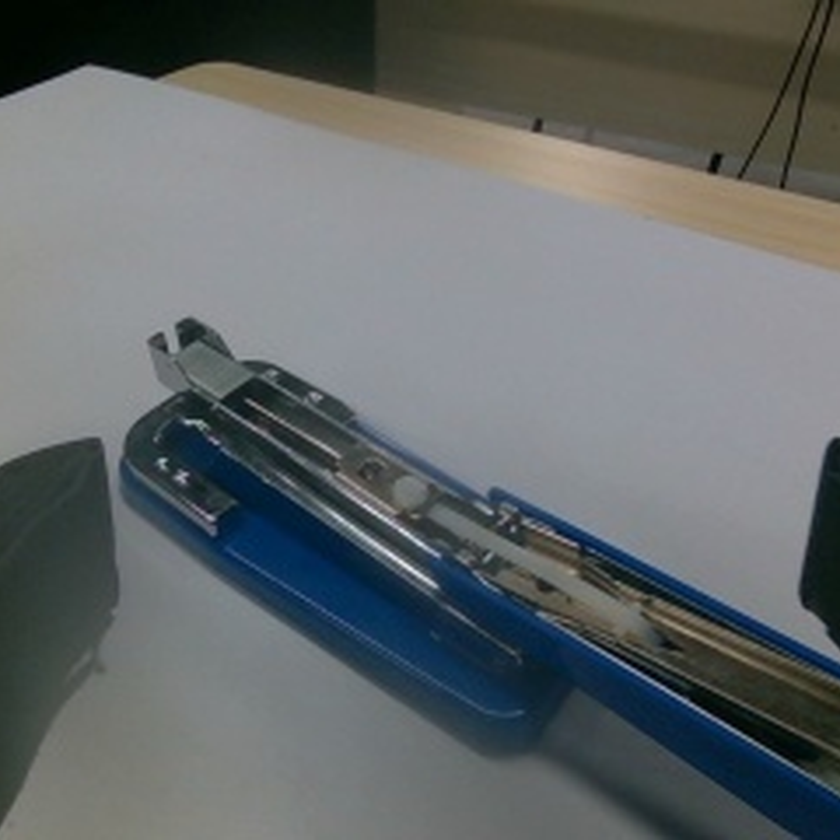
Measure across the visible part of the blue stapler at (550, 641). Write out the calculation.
Real span: about 4.8 cm
Endpoints: (492, 750), (602, 544)
Span in pixels = sqrt((602 - 492)^2 + (750 - 544)^2) = 234 px
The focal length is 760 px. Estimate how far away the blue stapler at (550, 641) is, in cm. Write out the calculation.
Depth = focal length * real span / span in pixels = 760 * 4.8 / 234 = 15.6 cm
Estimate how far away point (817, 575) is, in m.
0.09
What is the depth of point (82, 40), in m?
0.84
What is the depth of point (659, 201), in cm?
37.0
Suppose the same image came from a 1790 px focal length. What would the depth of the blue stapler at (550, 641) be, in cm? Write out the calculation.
Depth = focal length * real span / span in pixels = 1790 * 4.8 / 234 = 36.7 cm
